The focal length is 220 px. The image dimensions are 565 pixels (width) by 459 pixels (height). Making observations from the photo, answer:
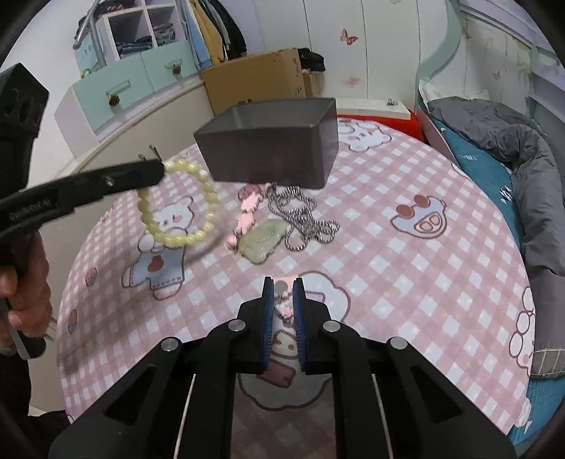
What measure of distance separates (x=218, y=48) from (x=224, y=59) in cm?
9.4

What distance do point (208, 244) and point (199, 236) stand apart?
0.027m

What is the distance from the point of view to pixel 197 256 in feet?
0.607

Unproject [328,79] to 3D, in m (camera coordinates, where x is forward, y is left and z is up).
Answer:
(1.308, -0.350, 1.117)

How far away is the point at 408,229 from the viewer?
0.161 meters

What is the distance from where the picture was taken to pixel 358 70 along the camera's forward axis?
1.188 meters

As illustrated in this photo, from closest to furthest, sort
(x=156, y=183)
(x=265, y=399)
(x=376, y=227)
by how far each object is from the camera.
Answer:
1. (x=265, y=399)
2. (x=156, y=183)
3. (x=376, y=227)

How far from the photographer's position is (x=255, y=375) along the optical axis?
11.2 centimetres

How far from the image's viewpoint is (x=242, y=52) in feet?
3.731

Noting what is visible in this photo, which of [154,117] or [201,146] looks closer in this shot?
[201,146]

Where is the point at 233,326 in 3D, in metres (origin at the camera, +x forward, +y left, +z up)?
(0.078, 0.019, -0.037)

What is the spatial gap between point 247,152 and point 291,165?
47 millimetres

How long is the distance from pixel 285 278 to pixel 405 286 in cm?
8.7

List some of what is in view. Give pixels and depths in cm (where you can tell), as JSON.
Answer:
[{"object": "small pink charm", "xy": [284, 300], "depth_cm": 14.2}, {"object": "yellow bead bracelet", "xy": [180, 204]}]

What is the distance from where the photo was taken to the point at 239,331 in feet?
0.246

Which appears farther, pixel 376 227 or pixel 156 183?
pixel 376 227

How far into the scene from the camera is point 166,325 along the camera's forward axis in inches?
5.60

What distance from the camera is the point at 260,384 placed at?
0.107 metres
